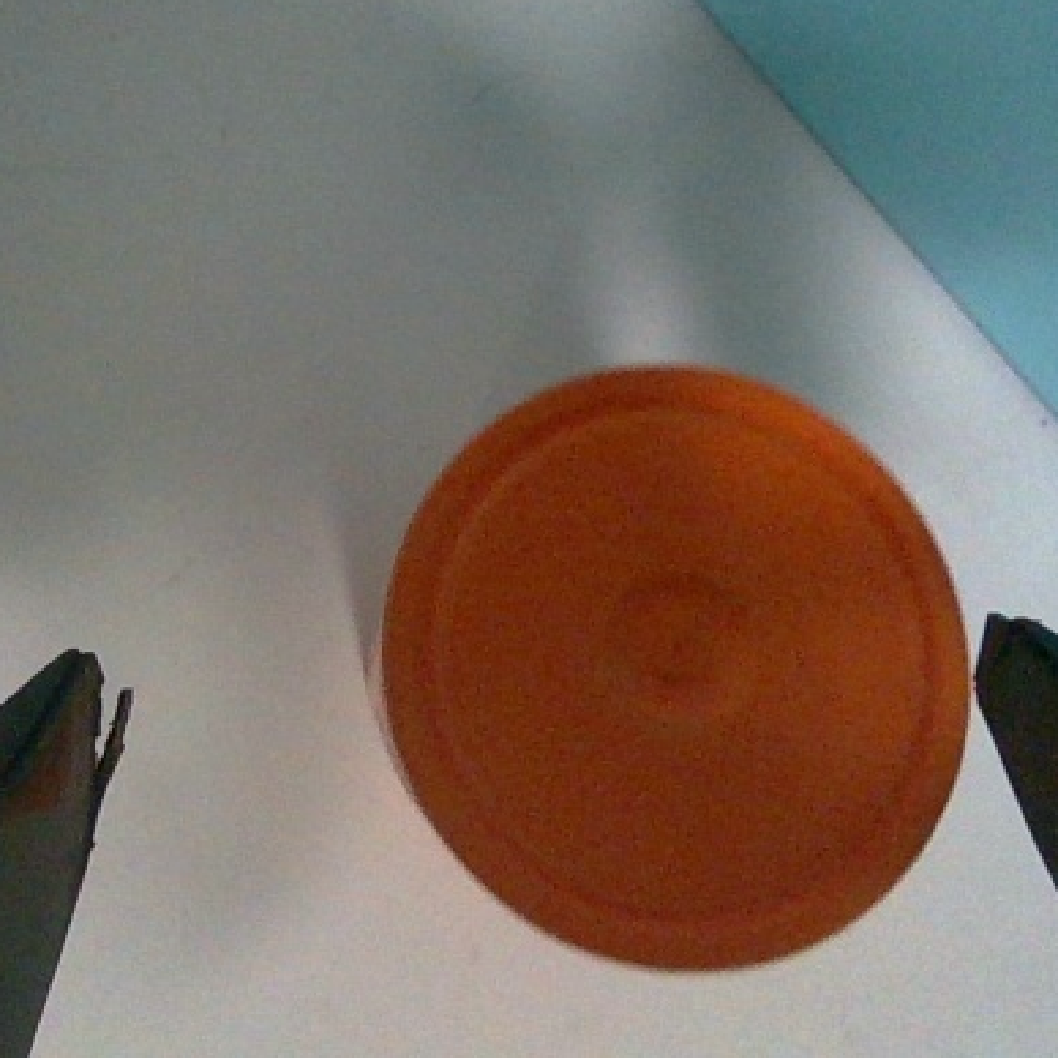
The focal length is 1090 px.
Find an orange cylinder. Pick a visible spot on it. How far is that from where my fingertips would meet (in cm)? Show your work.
Where the fingertips would meet: pixel (495, 660), depth: about 10.0 cm
Orange cylinder: pixel (674, 691), depth: about 8.4 cm
Ahead = object depth - fingertip depth = 8.4 - 10.0 = -1.6 cm
Right of the fingertips: about 1.3 cm
Down from the fingertips: about -0.1 cm
Straight-line distance = sqrt(ahead^2 + right^2 + down^2) = sqrt((-1.6)^2 + 1.3^2 + (-0.1)^2) = 2.1 cm
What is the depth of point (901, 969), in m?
0.158
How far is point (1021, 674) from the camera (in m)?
0.093
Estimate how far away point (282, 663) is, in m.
0.160
